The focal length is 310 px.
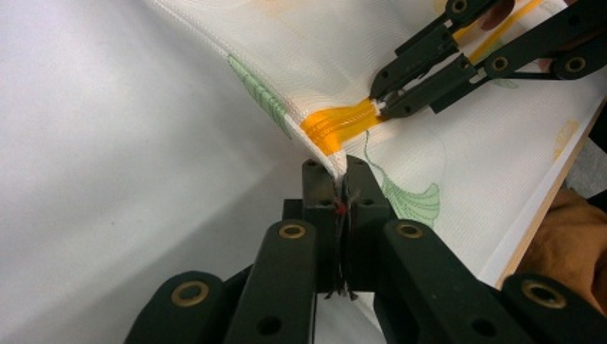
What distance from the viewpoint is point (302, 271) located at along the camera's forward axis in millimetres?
60

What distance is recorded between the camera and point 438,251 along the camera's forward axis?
6.4 centimetres

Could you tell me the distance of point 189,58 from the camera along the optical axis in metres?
0.129

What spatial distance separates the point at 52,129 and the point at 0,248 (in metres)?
0.042

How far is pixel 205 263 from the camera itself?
0.379ft

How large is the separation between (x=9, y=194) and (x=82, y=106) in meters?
0.038

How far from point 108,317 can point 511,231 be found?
0.658 ft

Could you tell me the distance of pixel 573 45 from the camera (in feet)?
0.390

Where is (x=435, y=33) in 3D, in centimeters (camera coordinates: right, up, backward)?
(5.9, 6.2, -13.8)

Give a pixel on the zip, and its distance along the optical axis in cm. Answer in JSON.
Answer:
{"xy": [342, 123], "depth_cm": 14.4}

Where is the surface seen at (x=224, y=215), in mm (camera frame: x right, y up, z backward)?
(-32, -17, -123)

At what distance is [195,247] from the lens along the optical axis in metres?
0.116

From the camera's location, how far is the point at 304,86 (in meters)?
0.159

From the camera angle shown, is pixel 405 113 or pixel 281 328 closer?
pixel 281 328

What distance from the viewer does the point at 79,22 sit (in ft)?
0.414

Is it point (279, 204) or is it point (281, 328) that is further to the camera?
point (279, 204)

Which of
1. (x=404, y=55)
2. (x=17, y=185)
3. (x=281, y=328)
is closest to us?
(x=281, y=328)

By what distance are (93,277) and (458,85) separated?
16.2 centimetres
